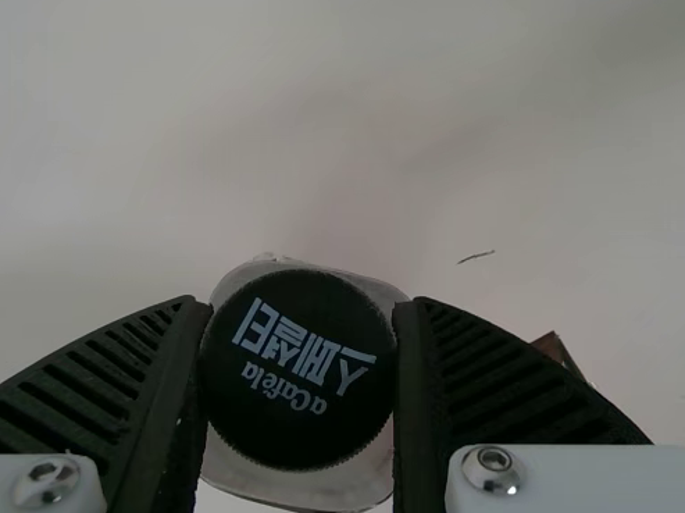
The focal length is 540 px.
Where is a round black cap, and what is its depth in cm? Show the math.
Position in the image: (296, 353)
Opposite edges: (296, 270), (296, 469)
Span in the image = 469 - 270 = 199 px
Physical span ≈ 3.9 cm
Distance from the camera = focal length * physical span / span in the image = 540 * 3.9 / 199 = 10.6 cm
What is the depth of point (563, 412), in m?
0.086
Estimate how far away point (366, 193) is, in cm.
30.8
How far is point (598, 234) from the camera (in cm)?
31.5
